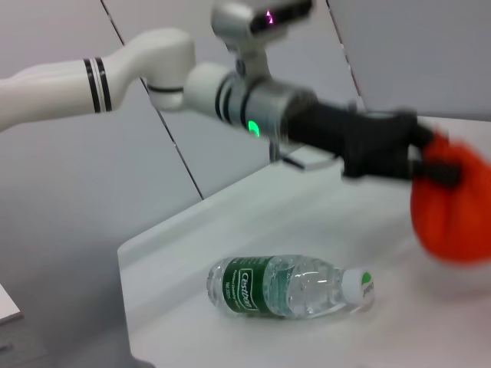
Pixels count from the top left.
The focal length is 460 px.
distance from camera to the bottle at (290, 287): 0.445m
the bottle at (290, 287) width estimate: 0.060m
